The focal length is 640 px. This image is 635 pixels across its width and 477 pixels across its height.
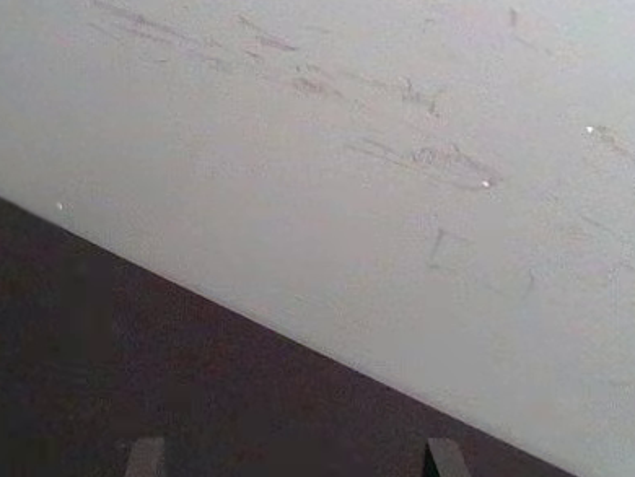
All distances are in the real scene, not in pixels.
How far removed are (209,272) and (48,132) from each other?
151 mm

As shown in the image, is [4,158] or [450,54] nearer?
[450,54]

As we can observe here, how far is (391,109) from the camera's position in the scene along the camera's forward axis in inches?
15.35

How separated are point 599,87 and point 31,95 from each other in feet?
1.18

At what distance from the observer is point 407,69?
0.38 m

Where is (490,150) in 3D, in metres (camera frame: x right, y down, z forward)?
(0.101, -0.051, 0.387)

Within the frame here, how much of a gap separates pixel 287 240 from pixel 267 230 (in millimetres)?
15

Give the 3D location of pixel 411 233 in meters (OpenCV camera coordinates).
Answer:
(0.058, -0.003, 0.413)

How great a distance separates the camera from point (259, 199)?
424mm

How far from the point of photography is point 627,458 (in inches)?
17.14

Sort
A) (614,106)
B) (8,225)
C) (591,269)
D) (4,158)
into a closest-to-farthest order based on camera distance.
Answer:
1. (614,106)
2. (591,269)
3. (8,225)
4. (4,158)

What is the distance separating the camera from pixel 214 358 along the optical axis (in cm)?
38.9

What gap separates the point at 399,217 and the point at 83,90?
22.7 cm

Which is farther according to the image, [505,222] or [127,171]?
[127,171]

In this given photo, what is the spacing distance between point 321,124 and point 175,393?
184 mm

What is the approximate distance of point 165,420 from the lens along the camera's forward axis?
0.33 m

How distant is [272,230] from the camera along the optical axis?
43.0 centimetres

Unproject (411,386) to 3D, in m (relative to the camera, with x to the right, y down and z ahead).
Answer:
(0.064, 0.103, 0.449)

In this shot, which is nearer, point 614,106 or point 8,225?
point 614,106

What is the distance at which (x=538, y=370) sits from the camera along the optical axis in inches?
16.79

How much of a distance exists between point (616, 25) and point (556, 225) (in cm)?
11.4

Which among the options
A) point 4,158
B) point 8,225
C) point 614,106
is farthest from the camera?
point 4,158

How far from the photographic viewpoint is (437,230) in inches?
16.09
